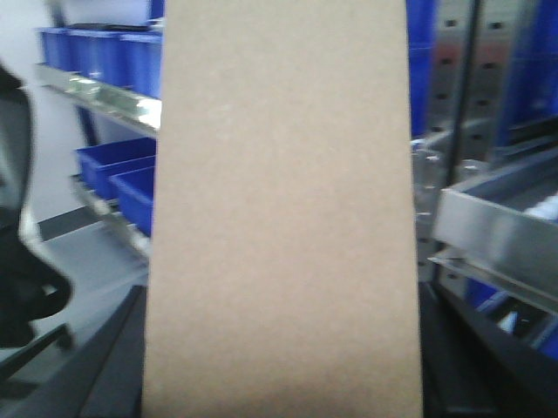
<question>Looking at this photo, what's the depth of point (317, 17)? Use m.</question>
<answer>0.085 m</answer>
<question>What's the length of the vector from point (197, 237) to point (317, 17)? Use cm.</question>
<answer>4.9 cm</answer>
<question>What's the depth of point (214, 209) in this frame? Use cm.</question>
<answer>7.7 cm</answer>
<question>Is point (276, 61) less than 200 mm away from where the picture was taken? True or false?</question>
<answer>true</answer>
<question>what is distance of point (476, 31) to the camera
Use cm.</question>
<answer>55.6 cm</answer>
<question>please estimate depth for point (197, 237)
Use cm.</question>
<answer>7.8 cm</answer>
